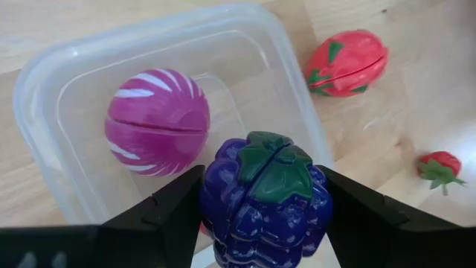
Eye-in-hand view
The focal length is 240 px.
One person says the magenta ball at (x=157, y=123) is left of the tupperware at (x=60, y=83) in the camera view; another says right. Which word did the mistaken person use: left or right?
left

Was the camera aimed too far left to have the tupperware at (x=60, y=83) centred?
no

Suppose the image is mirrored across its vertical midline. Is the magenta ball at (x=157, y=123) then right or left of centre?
right

